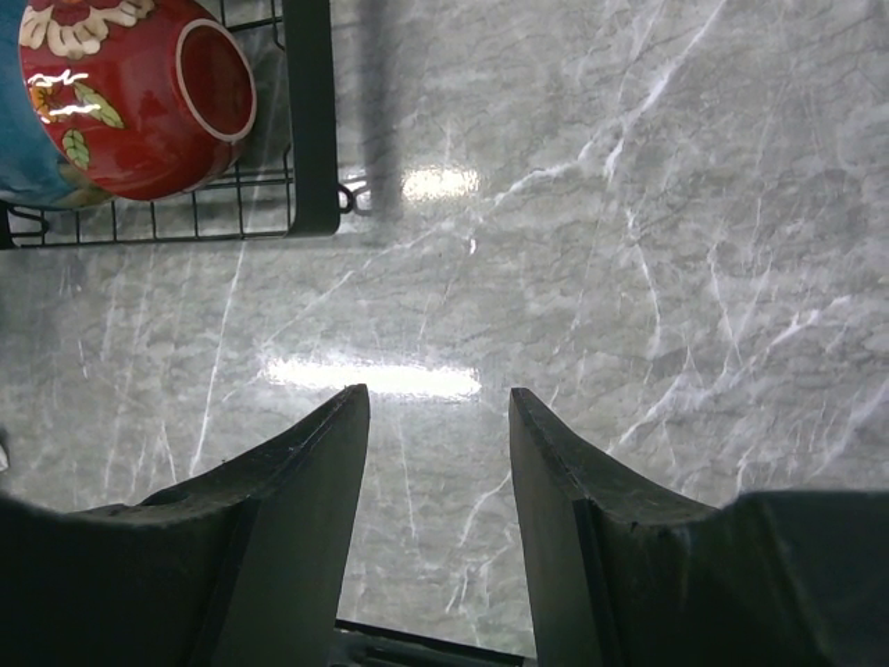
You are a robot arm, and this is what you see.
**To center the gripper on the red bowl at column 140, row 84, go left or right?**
Left.

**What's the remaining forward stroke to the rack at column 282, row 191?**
Approx. 22.0 cm.

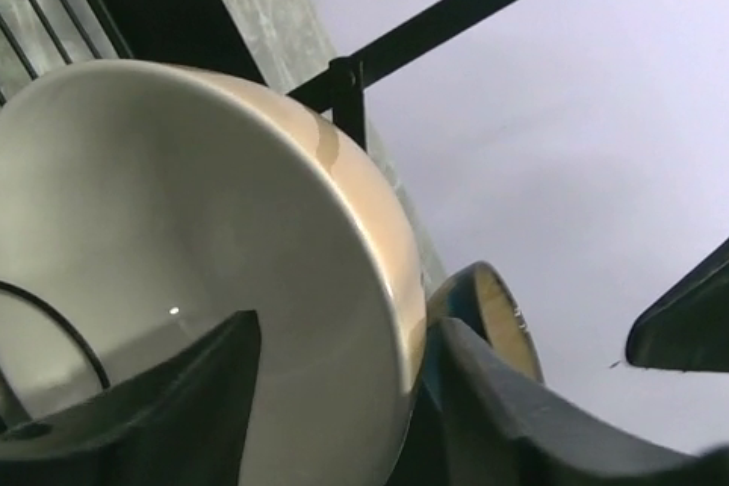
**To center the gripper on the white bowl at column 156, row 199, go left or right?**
Left.

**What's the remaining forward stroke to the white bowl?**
Approx. 3.1 cm.

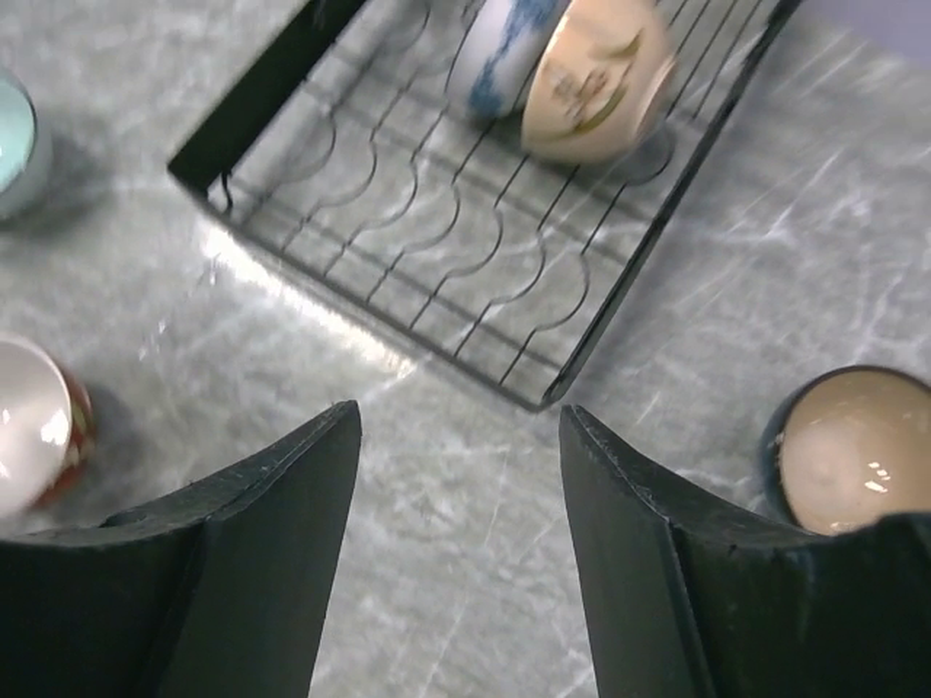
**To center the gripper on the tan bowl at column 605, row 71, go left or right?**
Right.

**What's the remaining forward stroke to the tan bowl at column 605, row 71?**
Approx. 25.2 cm.

